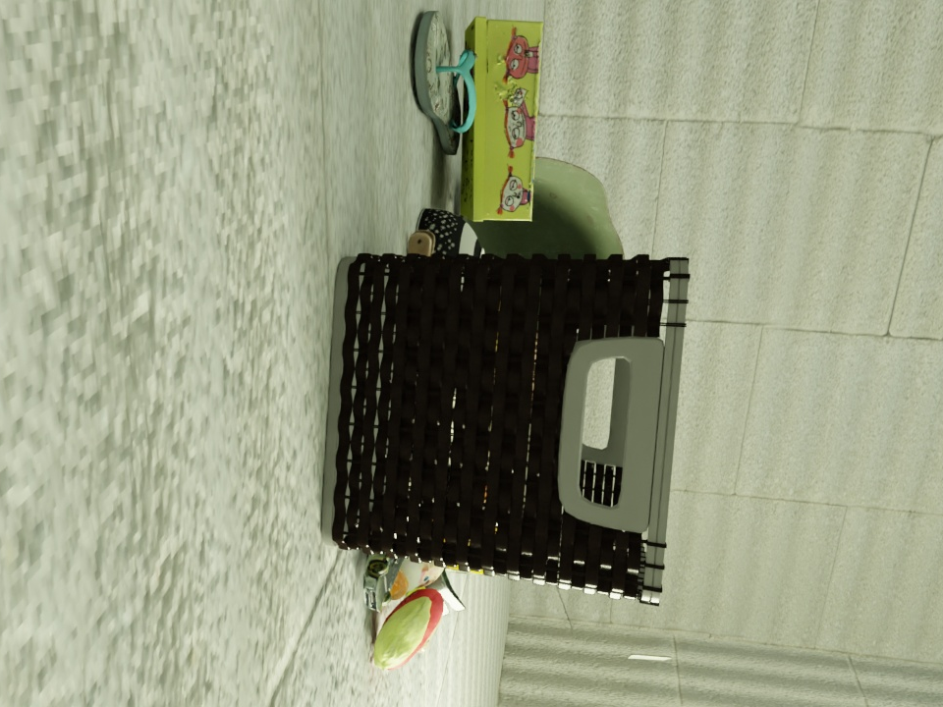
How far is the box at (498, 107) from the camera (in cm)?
103.9
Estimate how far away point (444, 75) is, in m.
0.934
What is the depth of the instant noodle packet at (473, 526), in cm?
135.0
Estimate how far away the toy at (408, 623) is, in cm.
89.4
